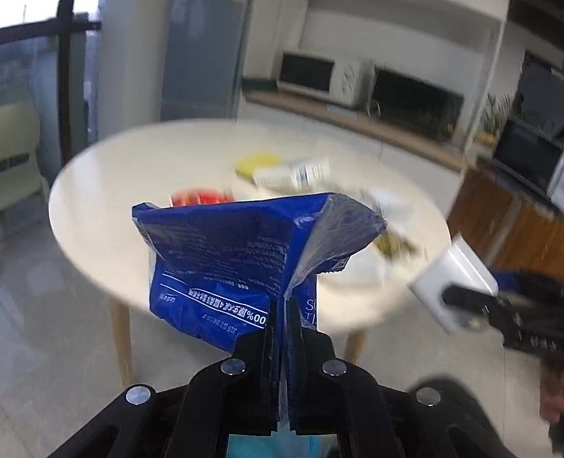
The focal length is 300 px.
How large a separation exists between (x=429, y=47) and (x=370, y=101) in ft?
1.773

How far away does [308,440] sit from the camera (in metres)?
0.537

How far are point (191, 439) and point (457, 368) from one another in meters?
1.294

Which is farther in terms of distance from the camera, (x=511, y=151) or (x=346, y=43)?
(x=346, y=43)

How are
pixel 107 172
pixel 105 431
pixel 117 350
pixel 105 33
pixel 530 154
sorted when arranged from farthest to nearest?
1. pixel 105 33
2. pixel 530 154
3. pixel 117 350
4. pixel 107 172
5. pixel 105 431

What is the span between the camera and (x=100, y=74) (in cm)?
140.5

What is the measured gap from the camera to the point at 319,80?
4.196ft

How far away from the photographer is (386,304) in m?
0.279

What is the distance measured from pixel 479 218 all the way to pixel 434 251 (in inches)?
54.96

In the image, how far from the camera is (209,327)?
0.141 meters

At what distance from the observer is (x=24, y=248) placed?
1089 mm

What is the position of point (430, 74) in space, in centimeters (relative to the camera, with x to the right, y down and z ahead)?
(77.2, -81.4, 128.8)

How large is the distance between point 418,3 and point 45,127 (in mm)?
2369

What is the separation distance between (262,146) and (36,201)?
5.529 ft

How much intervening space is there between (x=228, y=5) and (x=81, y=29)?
3.225 ft

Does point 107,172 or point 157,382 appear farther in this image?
point 157,382

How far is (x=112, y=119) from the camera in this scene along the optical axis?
1485 mm

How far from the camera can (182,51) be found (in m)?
1.295

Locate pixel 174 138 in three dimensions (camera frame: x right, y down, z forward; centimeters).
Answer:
(-24.3, -20.6, 62.9)

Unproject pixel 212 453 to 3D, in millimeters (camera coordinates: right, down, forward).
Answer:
(-14, 46, 48)

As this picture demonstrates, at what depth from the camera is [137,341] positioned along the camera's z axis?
88.5 centimetres

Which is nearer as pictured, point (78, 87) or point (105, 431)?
point (105, 431)

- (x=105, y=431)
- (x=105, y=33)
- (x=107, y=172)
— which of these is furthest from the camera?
(x=105, y=33)
